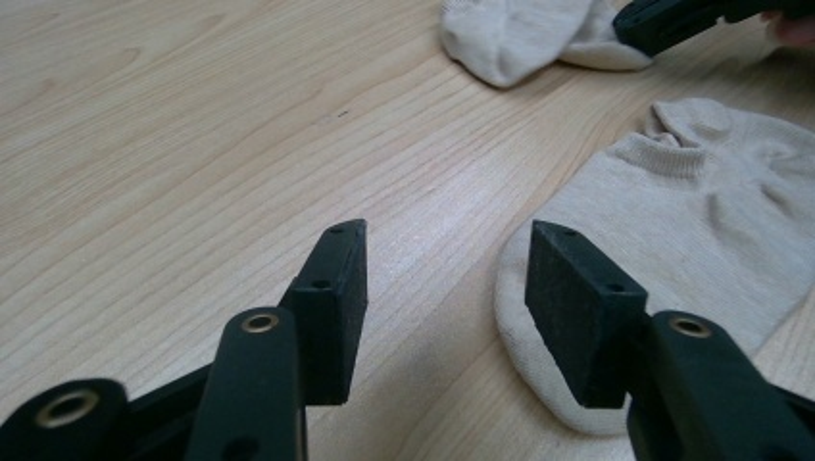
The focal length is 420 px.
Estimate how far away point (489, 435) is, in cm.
11.8
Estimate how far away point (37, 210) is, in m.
0.16
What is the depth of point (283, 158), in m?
0.18
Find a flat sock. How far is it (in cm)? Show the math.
Location: (692, 231)
Edge pixels: (589, 161), (751, 354)
Apparent span = √((751 - 589)² + (354 - 161)²) = 252 px
Physical span ≈ 8.7 cm
Depth = focal length · physical span / apparent span = 420 · 8.7 / 252 = 14.5 cm
